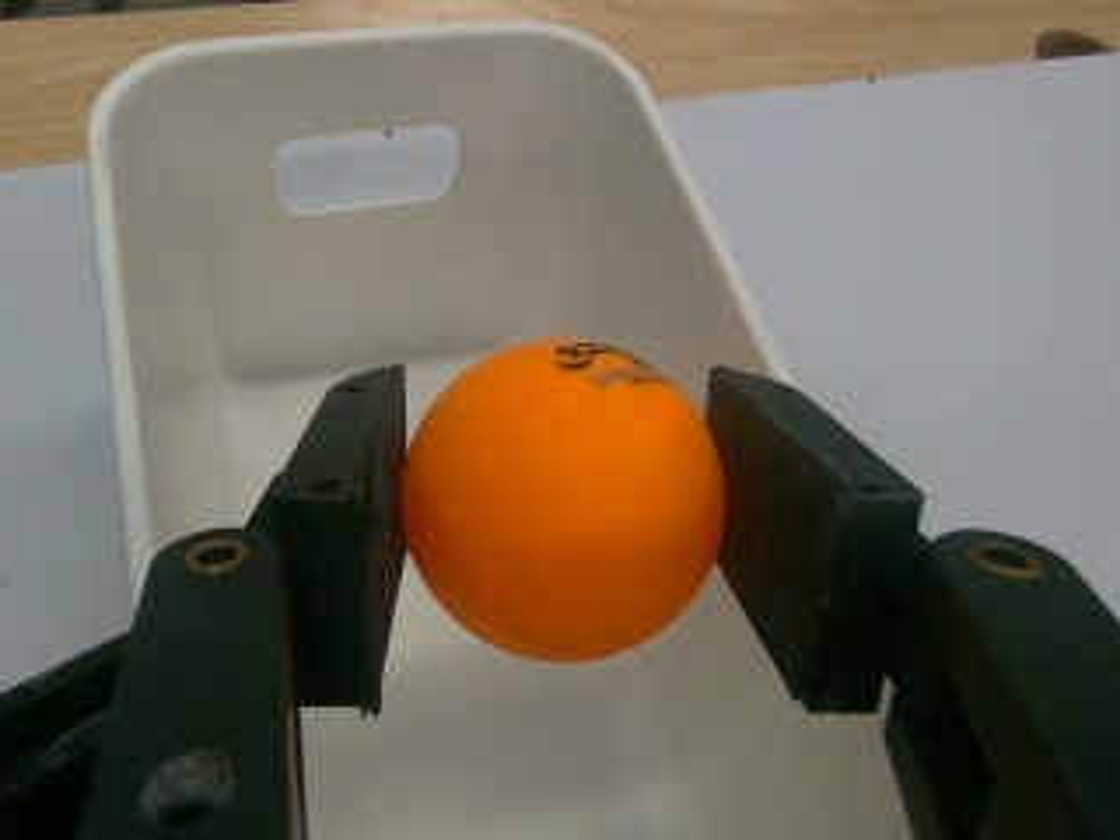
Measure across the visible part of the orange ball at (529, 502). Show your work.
Actual size ≈ 3.9 cm
Edges: (404, 502), (722, 502)
Apparent size = 722 − 404 = 318 px
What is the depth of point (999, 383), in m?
0.246
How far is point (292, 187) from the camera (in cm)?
25.1
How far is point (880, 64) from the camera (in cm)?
35.2
